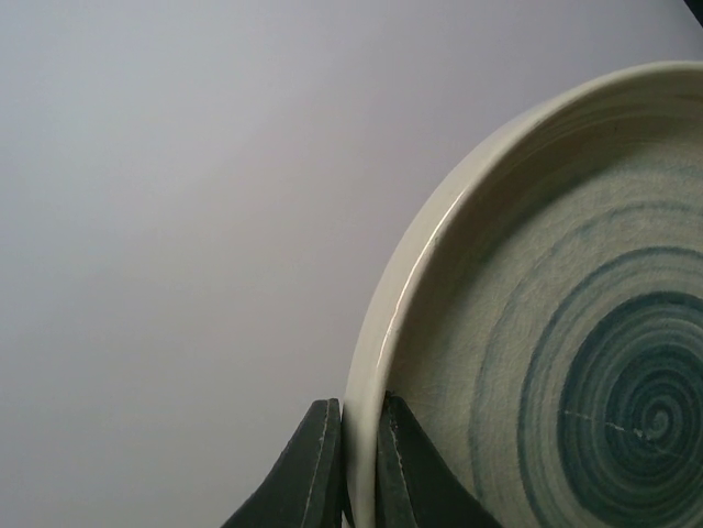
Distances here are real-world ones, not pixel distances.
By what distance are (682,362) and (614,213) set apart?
4.8 centimetres

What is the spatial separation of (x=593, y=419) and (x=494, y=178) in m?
0.070

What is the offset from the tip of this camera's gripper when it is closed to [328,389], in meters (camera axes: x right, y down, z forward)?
(-0.031, 0.103, 0.392)

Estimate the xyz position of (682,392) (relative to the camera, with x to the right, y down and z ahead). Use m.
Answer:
(0.091, 0.035, 0.119)

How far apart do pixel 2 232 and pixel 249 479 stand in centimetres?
37.4

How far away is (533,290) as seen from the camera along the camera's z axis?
0.348 feet

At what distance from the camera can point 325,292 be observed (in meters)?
0.482

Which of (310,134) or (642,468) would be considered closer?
(642,468)

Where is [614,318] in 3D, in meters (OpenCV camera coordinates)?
(0.068, 0.013, 0.112)

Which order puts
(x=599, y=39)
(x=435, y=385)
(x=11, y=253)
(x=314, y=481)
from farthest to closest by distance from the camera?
(x=599, y=39), (x=11, y=253), (x=435, y=385), (x=314, y=481)

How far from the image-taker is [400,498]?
0.062m

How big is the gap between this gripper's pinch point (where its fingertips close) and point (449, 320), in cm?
3.1

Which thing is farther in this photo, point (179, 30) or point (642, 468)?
point (179, 30)

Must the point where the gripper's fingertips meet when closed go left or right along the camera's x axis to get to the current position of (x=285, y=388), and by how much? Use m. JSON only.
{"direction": "left", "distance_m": 0.080}

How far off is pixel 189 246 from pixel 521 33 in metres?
0.446

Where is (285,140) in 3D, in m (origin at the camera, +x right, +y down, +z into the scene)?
(-0.078, -0.139, 0.470)

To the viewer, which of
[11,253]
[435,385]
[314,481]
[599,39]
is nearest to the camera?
[314,481]

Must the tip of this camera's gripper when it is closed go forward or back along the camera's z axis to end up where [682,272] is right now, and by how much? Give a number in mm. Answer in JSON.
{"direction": "forward", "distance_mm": 23}

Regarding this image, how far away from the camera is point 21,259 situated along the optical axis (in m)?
0.449

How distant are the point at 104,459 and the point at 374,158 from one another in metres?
0.444

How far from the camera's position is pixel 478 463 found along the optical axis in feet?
0.343

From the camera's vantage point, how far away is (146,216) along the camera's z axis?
46.0 centimetres

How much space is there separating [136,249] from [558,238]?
45.5 cm

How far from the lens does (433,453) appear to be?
66 mm

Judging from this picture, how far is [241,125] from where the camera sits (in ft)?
1.525

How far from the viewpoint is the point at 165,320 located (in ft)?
1.531

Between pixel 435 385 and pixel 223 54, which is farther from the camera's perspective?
pixel 223 54
